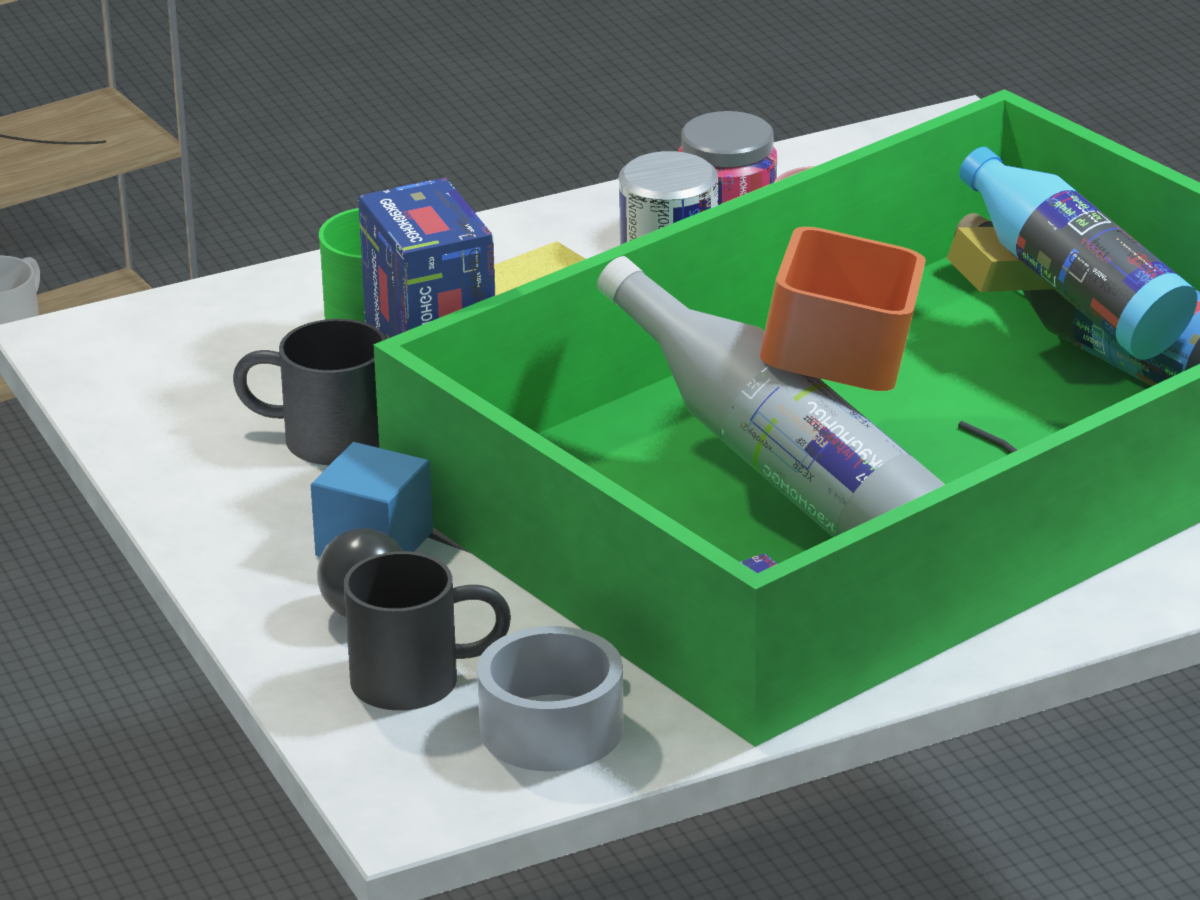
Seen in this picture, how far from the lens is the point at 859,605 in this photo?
247.3 cm

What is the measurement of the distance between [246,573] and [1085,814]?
4.049 ft

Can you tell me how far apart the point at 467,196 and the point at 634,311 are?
2.034 m

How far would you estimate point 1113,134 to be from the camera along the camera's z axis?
482.3 centimetres

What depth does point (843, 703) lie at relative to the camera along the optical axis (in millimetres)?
2503

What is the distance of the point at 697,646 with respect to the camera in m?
2.476

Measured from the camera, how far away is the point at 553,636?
8.182 ft

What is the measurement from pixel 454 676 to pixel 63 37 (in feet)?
9.043

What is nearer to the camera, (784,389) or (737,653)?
(737,653)

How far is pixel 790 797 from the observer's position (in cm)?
366.5

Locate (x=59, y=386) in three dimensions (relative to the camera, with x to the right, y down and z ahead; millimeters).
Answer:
(-399, -47, 2867)

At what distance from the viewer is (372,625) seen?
2476 millimetres

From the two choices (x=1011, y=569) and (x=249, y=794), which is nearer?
(x=1011, y=569)

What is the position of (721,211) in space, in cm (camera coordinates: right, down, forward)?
(8.8, -17.3, 282.5)

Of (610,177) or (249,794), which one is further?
(610,177)

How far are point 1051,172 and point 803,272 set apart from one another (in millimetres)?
300

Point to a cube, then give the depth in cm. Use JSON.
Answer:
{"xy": [373, 497], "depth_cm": 261.3}

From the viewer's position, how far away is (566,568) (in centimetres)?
257.0

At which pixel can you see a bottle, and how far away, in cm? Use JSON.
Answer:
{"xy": [772, 411], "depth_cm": 261.6}
